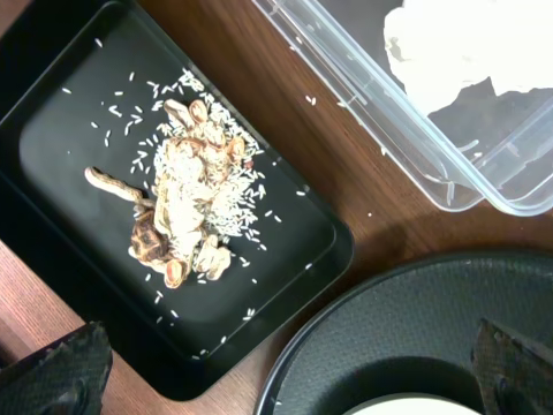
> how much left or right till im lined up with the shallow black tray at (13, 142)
left: 221mm
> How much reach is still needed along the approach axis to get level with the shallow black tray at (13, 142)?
~213mm
